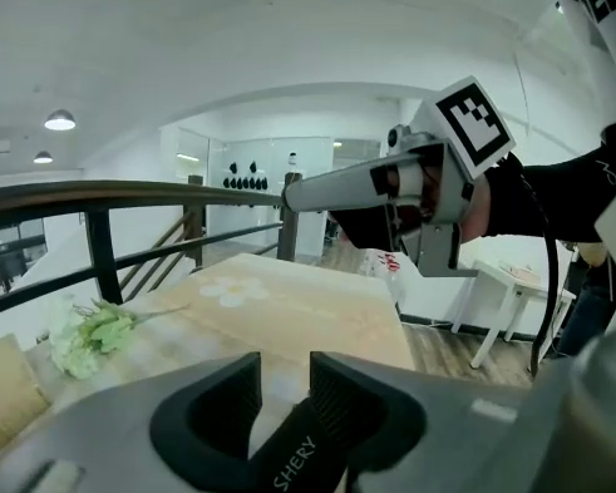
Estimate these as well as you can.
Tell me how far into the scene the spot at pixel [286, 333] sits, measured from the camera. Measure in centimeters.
32.8 centimetres, roughly.
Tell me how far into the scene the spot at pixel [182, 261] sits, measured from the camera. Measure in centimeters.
229.3 centimetres, roughly.
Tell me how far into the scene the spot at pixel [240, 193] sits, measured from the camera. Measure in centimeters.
89.9 centimetres, roughly.
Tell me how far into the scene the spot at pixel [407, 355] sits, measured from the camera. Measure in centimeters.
29.8 centimetres, roughly.
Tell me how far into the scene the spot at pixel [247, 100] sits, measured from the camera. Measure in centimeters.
181.9 centimetres, roughly.
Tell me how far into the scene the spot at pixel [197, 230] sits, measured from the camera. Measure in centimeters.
226.7 centimetres, roughly.
